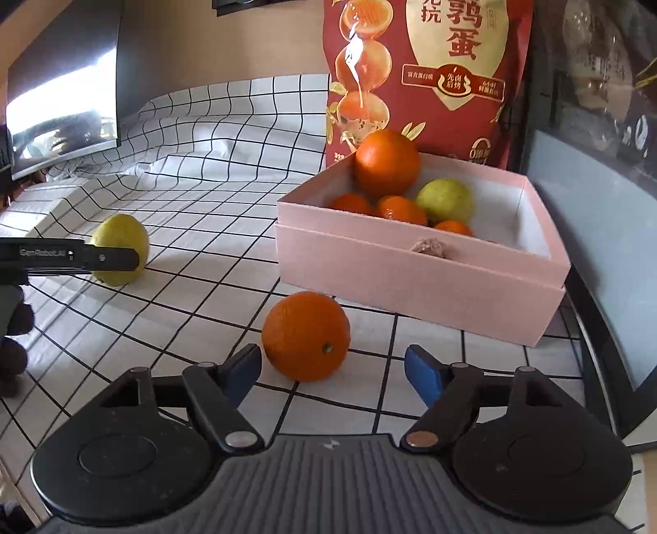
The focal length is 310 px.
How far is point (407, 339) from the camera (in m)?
0.190
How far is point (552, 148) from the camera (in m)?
0.239
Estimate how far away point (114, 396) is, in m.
0.065
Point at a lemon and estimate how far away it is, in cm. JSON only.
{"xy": [446, 199], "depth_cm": 25.7}
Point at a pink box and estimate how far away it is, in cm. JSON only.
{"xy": [503, 290], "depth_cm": 16.5}
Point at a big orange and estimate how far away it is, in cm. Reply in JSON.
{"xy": [306, 338], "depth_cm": 12.2}
